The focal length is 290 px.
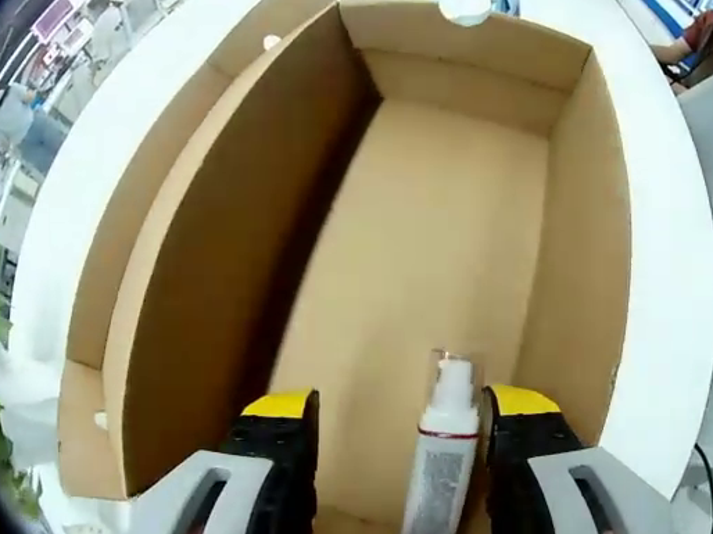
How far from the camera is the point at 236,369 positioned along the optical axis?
0.145m

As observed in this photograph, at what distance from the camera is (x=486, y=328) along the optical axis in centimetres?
14.4

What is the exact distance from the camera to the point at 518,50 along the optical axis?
11.2 centimetres

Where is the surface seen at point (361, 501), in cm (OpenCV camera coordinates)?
(-0.2, 13.4, 12.9)

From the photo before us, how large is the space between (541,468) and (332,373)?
119mm

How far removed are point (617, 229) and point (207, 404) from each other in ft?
0.630

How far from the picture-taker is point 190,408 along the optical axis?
0.113m

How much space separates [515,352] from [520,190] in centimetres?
10.0

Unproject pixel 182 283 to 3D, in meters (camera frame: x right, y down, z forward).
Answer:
(-0.070, 0.007, 0.103)

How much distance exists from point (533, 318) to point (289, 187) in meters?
0.150

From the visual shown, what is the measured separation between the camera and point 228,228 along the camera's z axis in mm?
121

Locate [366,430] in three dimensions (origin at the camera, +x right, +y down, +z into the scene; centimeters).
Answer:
(0.3, 8.8, 14.1)

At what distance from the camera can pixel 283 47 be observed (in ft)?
0.362

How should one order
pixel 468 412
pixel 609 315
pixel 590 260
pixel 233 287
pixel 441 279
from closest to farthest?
pixel 609 315
pixel 590 260
pixel 468 412
pixel 233 287
pixel 441 279

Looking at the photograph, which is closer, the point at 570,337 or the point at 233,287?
the point at 570,337

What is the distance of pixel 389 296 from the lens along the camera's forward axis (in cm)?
15.8

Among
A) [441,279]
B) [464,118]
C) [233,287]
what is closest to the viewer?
[233,287]

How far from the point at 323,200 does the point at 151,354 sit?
13.2 centimetres

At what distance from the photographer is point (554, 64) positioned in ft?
0.352

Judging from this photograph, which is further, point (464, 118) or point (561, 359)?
point (464, 118)

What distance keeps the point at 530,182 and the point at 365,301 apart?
0.130 meters

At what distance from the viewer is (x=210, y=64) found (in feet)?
0.659

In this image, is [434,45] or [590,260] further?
[434,45]
